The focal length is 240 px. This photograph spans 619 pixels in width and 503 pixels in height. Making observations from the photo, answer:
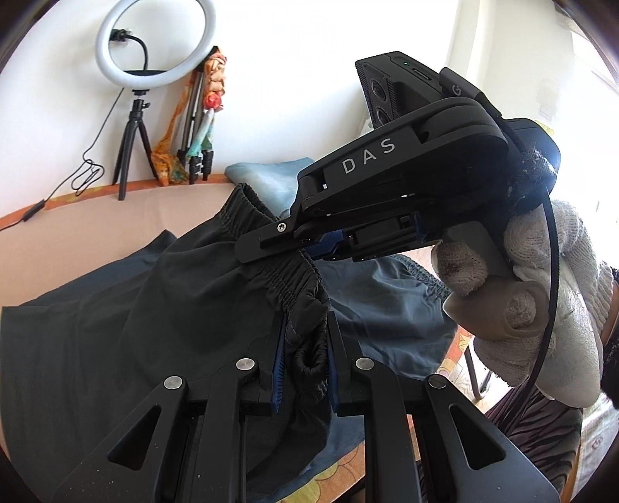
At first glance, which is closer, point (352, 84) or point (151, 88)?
point (151, 88)

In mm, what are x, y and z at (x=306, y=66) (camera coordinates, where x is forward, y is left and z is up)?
(514, -3, 535)

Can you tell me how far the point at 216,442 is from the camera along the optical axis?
4.2 cm

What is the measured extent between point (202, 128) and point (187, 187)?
12.4cm

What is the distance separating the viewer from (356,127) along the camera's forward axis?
71.3 centimetres

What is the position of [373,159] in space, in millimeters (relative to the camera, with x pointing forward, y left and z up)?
(72, -22, 32)

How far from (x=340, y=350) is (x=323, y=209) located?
0.05 metres

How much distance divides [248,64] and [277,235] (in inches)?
23.39

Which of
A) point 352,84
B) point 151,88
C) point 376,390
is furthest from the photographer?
point 352,84

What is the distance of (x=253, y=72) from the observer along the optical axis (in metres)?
0.47

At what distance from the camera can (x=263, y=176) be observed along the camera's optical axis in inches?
18.34

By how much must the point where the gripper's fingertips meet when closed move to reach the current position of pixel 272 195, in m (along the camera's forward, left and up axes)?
(0.295, 0.060, 0.147)

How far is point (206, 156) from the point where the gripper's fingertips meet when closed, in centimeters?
47.1

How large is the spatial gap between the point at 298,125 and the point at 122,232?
548mm

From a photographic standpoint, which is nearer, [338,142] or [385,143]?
[385,143]

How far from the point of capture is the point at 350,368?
0.246 feet

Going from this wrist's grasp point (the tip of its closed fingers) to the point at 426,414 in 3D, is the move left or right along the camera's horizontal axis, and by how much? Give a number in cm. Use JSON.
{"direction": "right", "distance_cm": 3.8}

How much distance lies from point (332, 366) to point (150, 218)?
37.4 centimetres

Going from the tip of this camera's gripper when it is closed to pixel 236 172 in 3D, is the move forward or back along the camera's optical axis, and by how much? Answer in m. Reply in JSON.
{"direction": "forward", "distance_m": 0.364}

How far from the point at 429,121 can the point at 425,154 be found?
0.049ft

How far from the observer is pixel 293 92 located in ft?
1.81

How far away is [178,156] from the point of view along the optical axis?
0.43 m

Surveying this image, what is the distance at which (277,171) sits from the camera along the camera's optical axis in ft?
1.69

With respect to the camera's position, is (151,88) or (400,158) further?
(151,88)

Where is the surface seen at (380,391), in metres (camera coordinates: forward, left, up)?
(0.061, -0.023, -0.041)

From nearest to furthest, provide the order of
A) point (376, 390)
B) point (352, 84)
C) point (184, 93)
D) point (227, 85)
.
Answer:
1. point (376, 390)
2. point (184, 93)
3. point (227, 85)
4. point (352, 84)

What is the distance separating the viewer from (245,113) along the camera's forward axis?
0.53 metres
